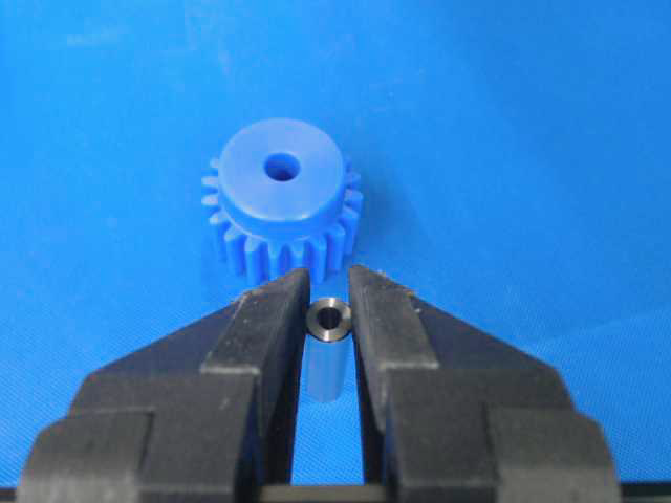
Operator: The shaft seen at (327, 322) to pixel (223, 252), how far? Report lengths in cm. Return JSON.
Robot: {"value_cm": 12.5}
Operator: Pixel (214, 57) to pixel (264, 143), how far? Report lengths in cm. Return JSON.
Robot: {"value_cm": 10.3}
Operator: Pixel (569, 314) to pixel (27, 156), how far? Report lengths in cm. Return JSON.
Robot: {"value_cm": 24.7}
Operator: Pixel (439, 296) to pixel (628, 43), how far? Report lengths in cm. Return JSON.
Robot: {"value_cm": 19.4}
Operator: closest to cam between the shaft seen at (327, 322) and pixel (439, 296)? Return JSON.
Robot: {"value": "shaft seen at (327, 322)"}
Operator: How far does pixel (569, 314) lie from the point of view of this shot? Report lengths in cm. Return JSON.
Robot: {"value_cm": 28.3}
